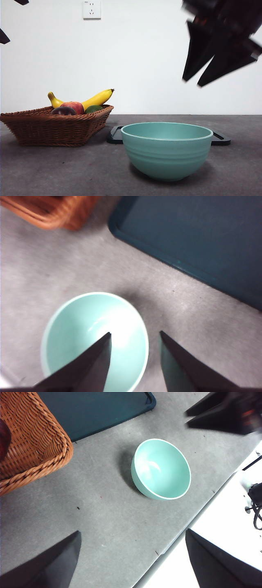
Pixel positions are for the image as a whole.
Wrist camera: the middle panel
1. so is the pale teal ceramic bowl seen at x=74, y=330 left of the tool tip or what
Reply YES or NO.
YES
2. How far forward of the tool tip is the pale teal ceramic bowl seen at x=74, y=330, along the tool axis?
The pale teal ceramic bowl seen at x=74, y=330 lies ahead of the gripper tips, along the gripper axis, by 10.2 centimetres.
